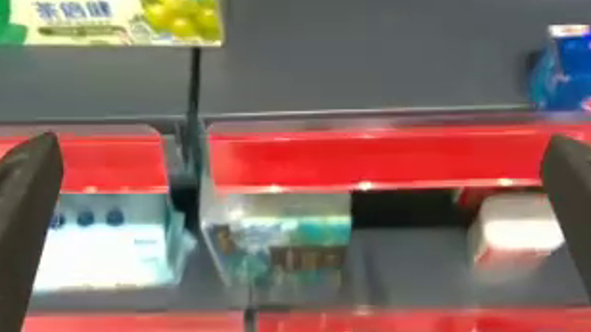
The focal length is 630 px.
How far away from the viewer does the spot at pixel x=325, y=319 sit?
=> Depth: 69.8 centimetres.
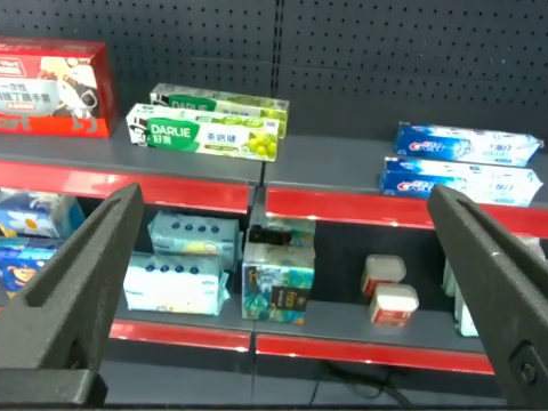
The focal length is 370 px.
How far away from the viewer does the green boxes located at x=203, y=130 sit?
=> Depth: 53.2 centimetres.
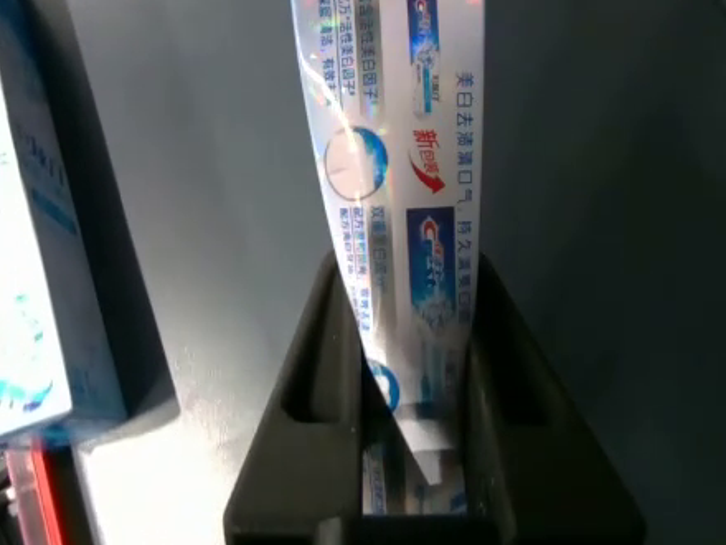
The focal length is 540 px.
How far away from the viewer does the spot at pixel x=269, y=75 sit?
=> Depth: 21.9 centimetres.
